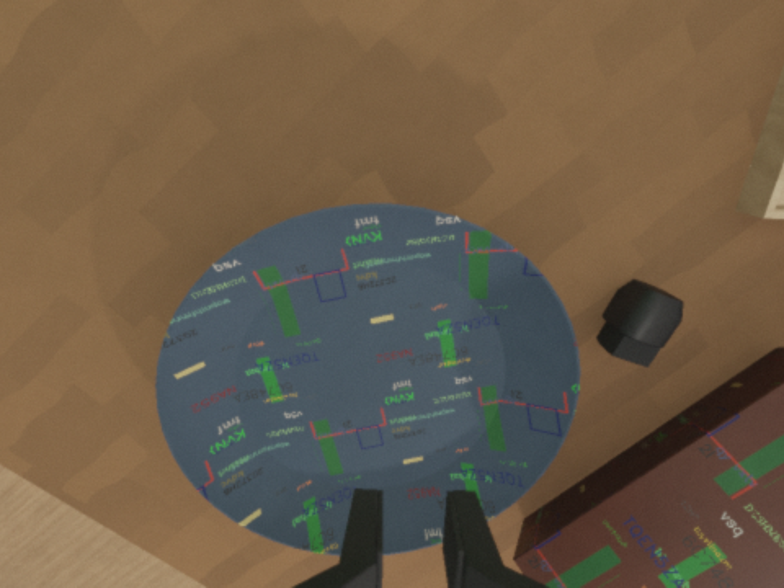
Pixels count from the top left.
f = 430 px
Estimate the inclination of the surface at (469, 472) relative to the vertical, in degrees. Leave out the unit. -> 57
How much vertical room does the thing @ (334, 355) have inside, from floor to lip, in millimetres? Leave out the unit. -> 15
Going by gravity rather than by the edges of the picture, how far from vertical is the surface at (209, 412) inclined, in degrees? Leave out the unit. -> 56
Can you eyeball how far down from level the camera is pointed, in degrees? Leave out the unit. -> 67
